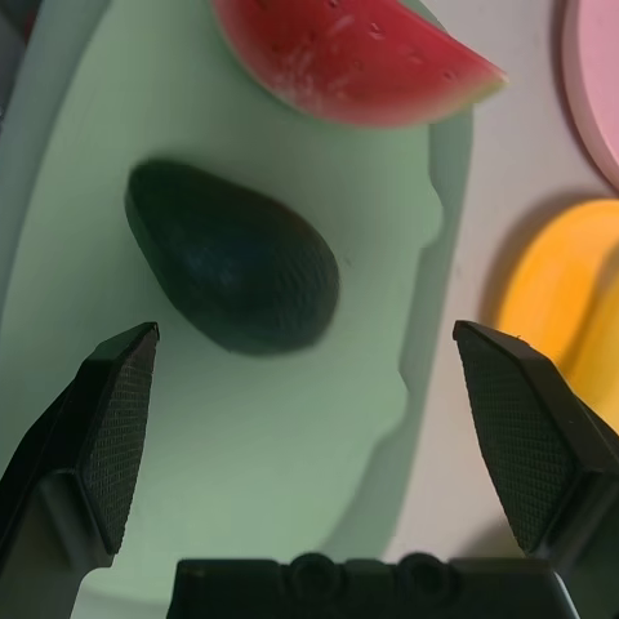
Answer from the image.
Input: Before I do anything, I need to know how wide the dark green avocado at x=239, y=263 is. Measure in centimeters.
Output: 5.8 cm.
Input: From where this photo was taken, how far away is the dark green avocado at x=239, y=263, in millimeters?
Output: 191 mm.
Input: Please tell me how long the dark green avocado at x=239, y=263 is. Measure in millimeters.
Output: 93 mm.
